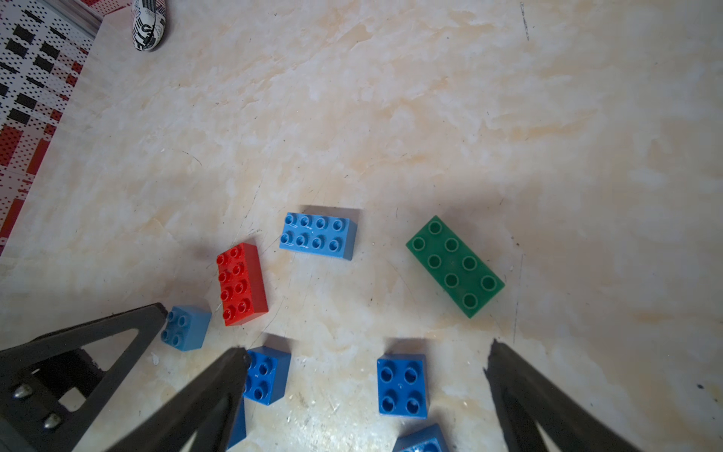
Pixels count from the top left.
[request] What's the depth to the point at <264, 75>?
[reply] 0.326 m, roughly.
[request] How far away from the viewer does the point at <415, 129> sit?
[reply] Approximately 0.236 m.
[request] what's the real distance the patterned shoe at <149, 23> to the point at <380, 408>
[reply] It comes to 0.587 m.
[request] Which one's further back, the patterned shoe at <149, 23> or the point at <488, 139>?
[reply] The patterned shoe at <149, 23> is farther.
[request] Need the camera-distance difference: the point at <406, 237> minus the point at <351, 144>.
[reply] Roughly -0.042 m.
